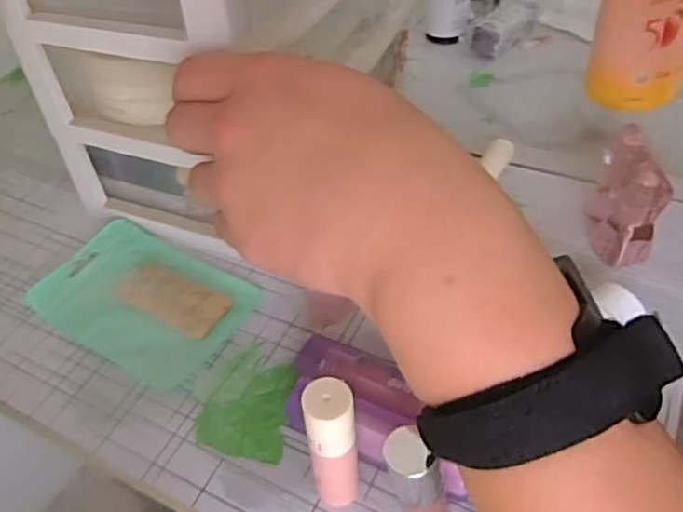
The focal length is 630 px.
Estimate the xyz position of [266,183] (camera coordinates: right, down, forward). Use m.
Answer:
(-0.027, -0.026, 0.226)

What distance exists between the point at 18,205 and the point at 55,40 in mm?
168

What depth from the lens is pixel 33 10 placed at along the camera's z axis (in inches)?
13.00

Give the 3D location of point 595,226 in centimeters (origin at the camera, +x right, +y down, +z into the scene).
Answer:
(15.5, -1.8, 39.7)

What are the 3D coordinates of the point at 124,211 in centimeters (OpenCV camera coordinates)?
(-14.7, -3.0, 41.8)

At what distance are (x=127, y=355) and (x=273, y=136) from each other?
0.182 m

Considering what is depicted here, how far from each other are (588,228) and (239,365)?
22.8cm

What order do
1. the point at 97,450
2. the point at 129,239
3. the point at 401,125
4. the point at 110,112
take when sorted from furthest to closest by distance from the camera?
the point at 129,239, the point at 110,112, the point at 97,450, the point at 401,125

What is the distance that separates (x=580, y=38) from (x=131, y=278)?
0.439 m

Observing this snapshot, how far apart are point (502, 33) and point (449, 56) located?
47 millimetres

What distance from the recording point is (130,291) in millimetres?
378

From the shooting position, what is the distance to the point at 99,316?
36.6 centimetres

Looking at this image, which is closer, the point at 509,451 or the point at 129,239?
the point at 509,451

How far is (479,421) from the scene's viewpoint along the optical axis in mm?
193

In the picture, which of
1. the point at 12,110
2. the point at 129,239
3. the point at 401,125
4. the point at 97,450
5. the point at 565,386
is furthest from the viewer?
the point at 12,110

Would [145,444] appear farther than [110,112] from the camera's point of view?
No

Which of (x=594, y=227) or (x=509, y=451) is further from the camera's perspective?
(x=594, y=227)

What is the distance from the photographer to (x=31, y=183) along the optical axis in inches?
18.39

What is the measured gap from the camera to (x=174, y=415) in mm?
320

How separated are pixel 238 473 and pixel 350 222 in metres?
0.151

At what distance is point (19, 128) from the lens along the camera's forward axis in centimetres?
52.4

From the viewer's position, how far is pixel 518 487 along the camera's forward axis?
0.194 metres

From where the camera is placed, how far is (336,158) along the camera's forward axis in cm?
21.6
